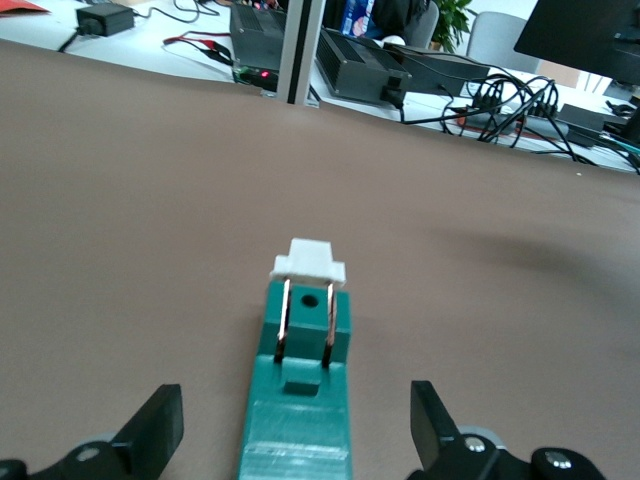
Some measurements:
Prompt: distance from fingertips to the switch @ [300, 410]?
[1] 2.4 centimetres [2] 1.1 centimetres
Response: 2

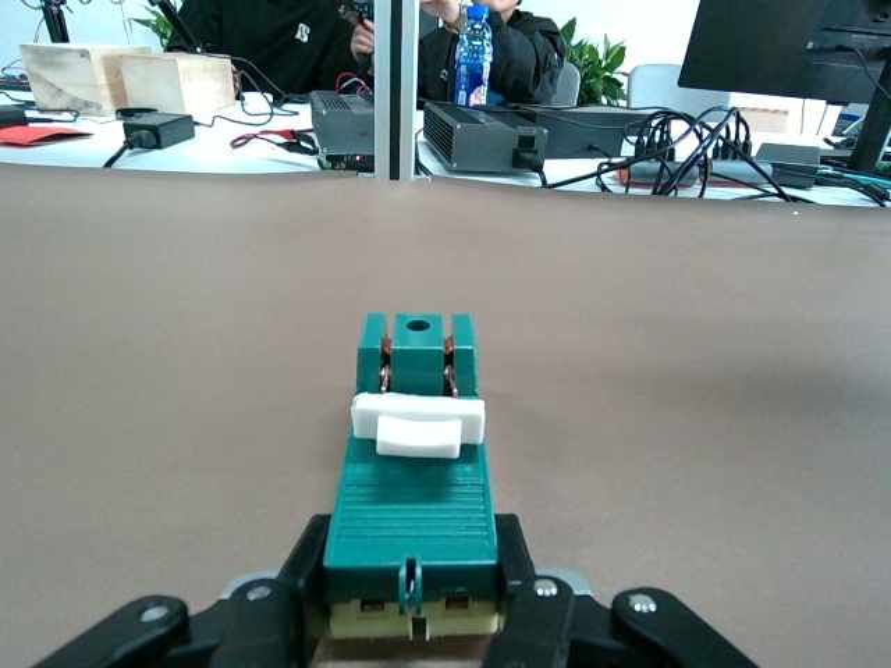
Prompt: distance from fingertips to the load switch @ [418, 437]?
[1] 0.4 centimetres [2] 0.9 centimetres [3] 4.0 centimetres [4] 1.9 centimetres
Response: 3

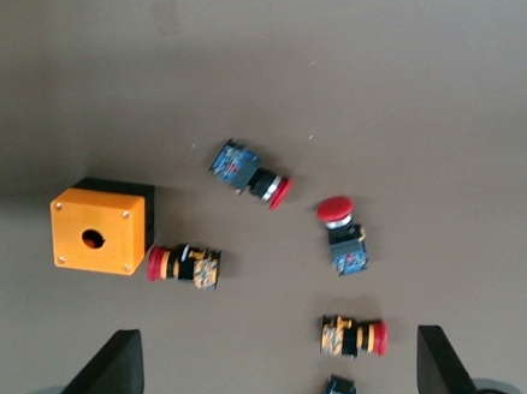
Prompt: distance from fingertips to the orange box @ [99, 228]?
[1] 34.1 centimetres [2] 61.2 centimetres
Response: 1

